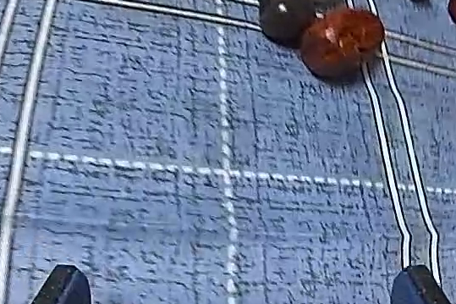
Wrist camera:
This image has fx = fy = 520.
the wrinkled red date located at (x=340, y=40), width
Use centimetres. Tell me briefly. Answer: About 2.6 centimeters across.
